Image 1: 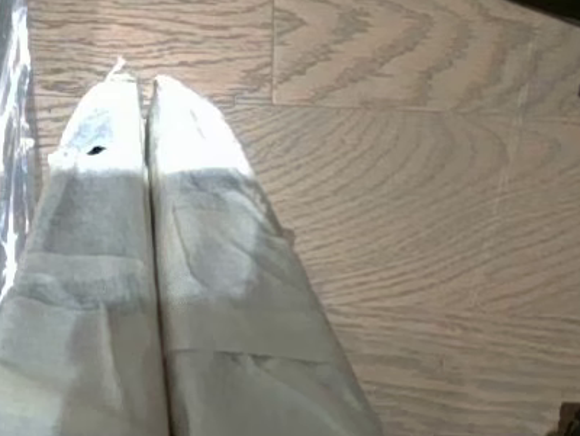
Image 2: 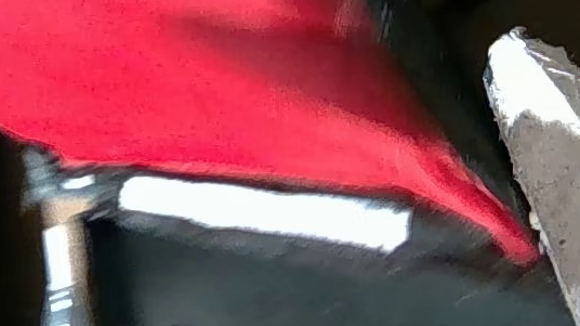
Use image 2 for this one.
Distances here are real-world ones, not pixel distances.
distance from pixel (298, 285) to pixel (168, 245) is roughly 0.089m
